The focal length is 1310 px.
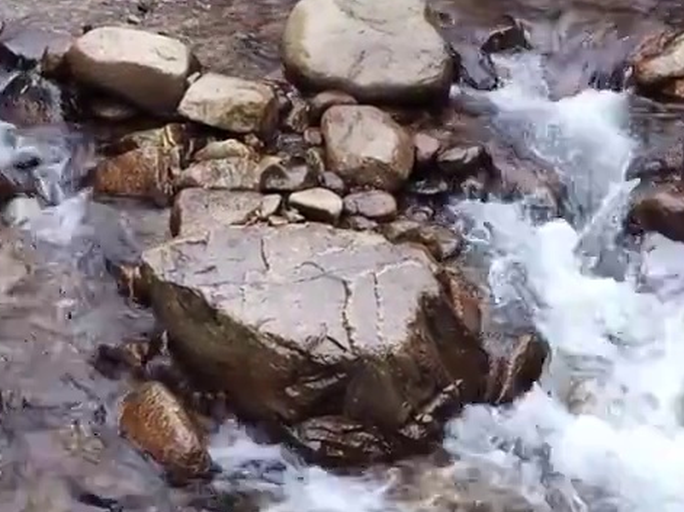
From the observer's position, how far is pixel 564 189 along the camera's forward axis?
6.28 meters

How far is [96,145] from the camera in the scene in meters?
6.42

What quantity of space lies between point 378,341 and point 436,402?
0.38 m

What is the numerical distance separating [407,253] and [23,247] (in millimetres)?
1779

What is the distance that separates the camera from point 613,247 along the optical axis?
6.03m

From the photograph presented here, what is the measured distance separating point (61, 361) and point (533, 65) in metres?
3.12

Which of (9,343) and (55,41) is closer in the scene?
(9,343)

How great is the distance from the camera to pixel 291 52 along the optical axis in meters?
6.71

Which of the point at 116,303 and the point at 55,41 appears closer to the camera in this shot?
the point at 116,303

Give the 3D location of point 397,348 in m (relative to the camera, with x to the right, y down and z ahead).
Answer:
(0.21, 0.35, 4.86)

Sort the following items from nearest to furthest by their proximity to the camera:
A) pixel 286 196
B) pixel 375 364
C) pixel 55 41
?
pixel 375 364 → pixel 286 196 → pixel 55 41

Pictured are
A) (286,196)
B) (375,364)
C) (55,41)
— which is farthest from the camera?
(55,41)

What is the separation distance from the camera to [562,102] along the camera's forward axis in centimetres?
679

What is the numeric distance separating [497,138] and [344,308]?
189 cm

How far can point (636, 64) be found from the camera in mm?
6880

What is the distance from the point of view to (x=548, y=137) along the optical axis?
6563mm

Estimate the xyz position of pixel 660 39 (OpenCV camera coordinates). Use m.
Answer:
(1.70, -1.15, 7.07)

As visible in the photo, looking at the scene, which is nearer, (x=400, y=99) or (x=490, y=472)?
(x=490, y=472)

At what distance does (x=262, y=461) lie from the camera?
16.1 feet

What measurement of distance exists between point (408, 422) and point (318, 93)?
2200mm

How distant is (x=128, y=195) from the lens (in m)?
6.12

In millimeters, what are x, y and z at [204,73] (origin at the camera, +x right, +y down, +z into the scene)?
(-691, -914, 6681)

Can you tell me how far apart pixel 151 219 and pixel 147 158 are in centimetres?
32
